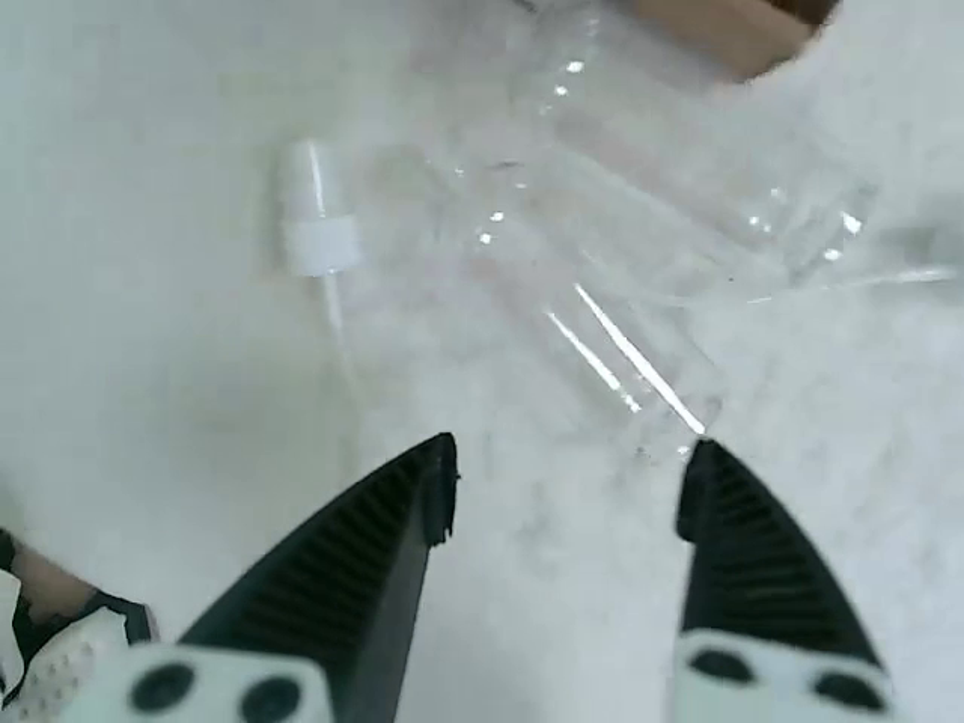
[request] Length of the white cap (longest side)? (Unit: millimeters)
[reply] Approx. 40 millimetres
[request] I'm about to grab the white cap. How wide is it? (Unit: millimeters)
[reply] Approx. 21 millimetres
